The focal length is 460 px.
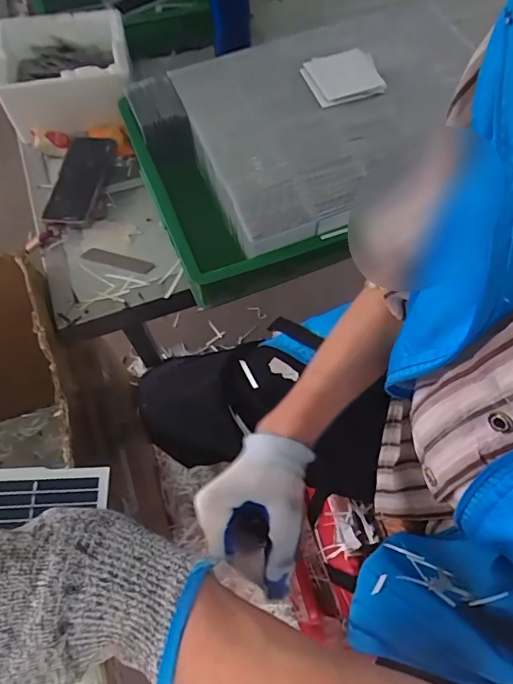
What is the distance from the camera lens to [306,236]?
1.883 ft

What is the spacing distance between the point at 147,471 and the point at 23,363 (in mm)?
331

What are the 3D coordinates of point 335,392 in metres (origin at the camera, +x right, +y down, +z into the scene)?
(0.066, 0.043, 0.384)

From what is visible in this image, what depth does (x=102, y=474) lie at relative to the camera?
0.280 meters

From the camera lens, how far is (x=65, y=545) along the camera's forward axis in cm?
21.9

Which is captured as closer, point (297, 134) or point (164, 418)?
point (164, 418)

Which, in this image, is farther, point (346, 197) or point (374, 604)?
point (346, 197)

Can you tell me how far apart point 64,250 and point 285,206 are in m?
0.337

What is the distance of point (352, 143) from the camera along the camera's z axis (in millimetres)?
614

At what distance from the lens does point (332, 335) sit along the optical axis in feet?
1.369

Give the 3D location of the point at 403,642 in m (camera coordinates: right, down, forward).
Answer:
(0.114, 0.233, 0.351)

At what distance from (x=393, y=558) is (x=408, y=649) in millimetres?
64

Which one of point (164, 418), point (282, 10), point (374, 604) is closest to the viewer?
point (374, 604)

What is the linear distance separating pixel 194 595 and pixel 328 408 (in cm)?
19.8

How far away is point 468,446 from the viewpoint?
0.253 meters

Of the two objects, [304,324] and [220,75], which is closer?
[304,324]

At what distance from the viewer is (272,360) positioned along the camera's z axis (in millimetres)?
510

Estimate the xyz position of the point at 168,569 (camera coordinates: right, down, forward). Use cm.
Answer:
(-4.5, 11.5, 22.9)

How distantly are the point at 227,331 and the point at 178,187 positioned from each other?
1.444 ft

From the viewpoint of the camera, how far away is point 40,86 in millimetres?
690

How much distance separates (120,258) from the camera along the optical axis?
2.167ft

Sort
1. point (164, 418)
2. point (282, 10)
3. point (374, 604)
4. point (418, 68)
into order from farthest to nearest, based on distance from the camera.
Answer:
point (282, 10), point (418, 68), point (164, 418), point (374, 604)

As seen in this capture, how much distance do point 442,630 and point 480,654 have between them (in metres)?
0.028
